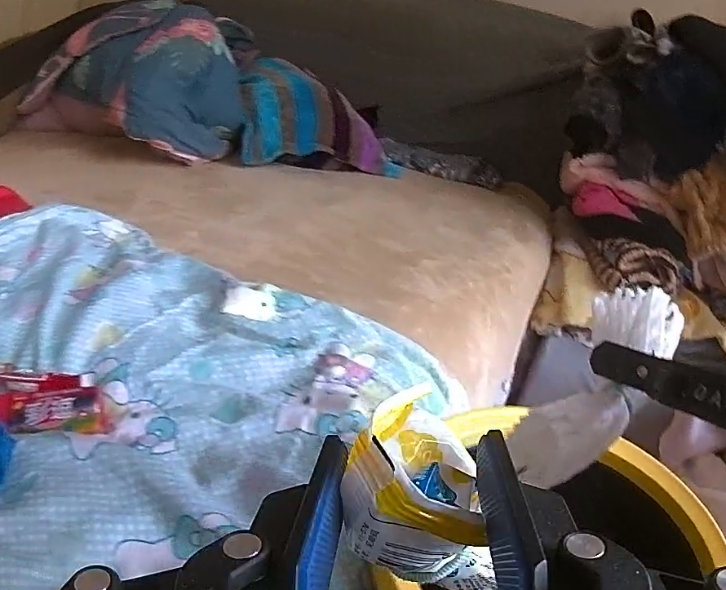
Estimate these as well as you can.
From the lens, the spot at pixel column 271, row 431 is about 343 millimeters away.
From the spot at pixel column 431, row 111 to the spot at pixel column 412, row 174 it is 371 millimeters.
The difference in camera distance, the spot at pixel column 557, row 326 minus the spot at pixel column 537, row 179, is -488 millimeters.
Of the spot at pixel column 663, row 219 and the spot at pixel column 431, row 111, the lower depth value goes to the spot at pixel column 663, row 219.
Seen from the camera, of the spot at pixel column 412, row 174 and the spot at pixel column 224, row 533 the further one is the spot at pixel column 412, row 174.
